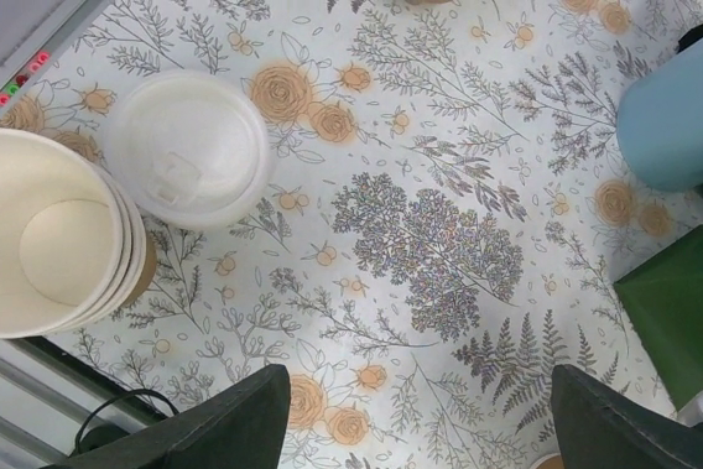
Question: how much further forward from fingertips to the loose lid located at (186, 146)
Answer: Still 0.199 m.

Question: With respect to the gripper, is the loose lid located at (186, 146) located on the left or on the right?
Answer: The answer is left.

